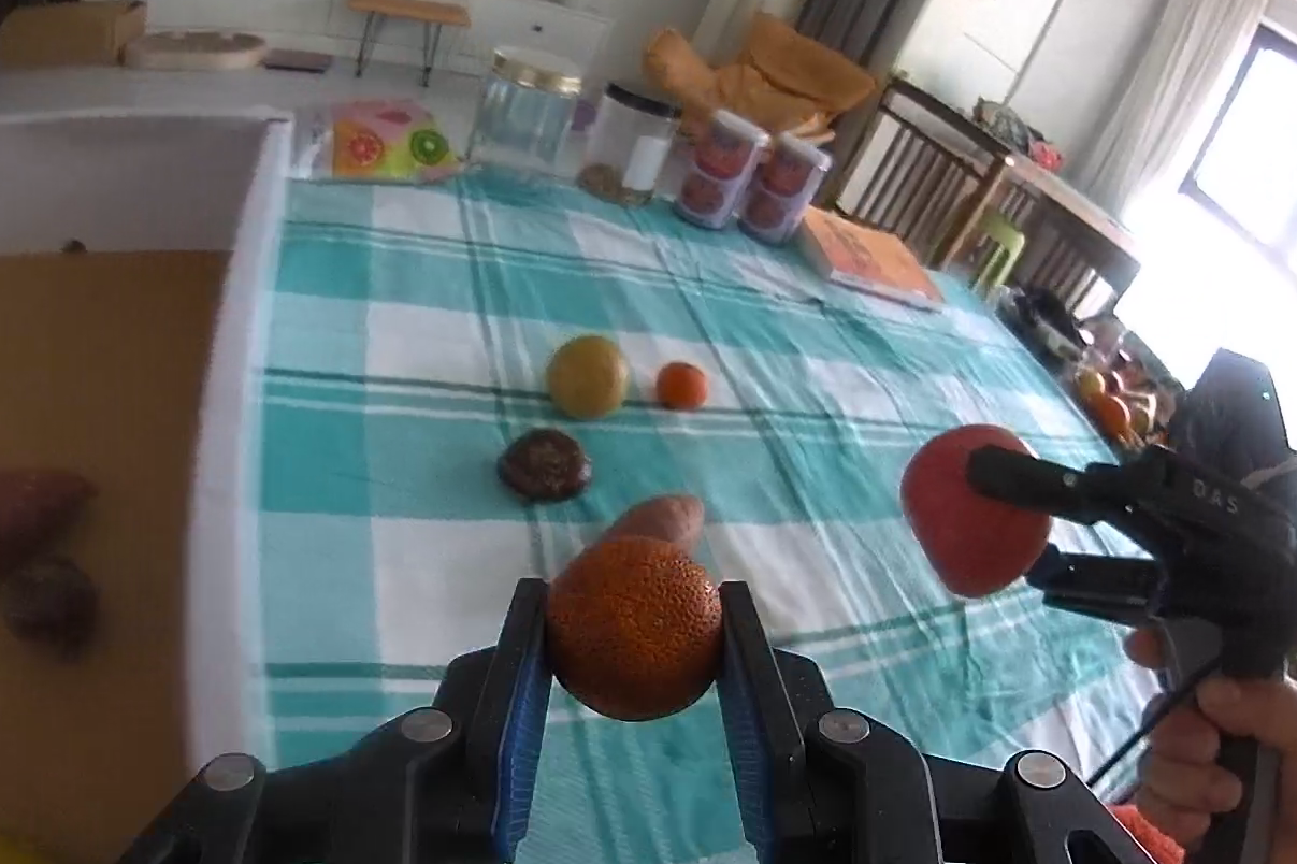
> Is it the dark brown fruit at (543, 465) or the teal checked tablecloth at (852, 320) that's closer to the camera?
The dark brown fruit.
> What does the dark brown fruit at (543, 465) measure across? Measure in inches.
Approx. 1.9 inches.
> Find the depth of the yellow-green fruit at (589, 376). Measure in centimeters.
Approx. 37.4 centimeters.
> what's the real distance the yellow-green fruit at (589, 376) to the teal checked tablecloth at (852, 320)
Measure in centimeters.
Approx. 38.7 centimeters.
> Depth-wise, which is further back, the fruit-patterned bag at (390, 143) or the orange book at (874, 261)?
The orange book.
